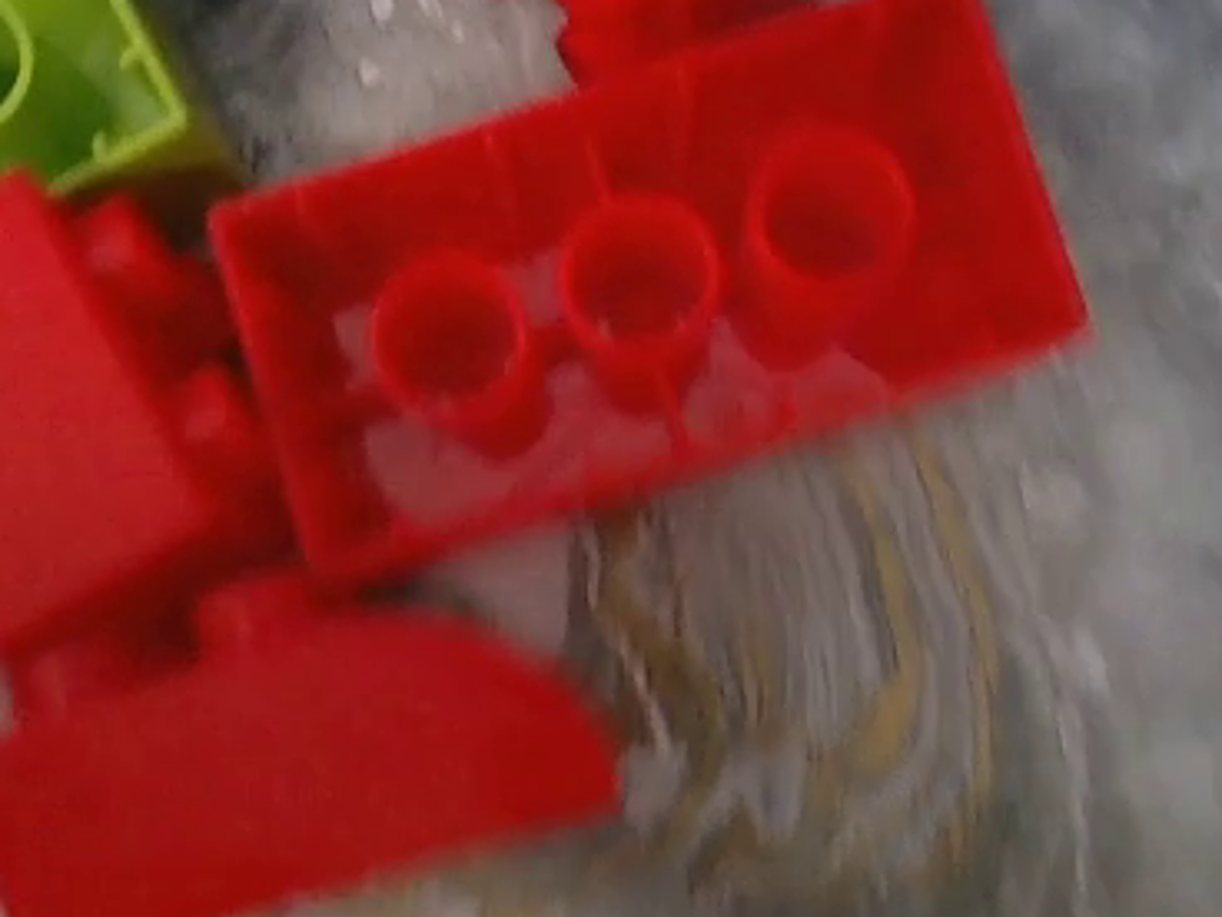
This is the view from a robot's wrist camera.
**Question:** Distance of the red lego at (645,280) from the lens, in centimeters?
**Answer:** about 10.7 centimeters

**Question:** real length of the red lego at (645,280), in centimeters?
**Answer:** about 6.3 centimeters

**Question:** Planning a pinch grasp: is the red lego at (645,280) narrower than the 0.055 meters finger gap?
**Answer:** yep

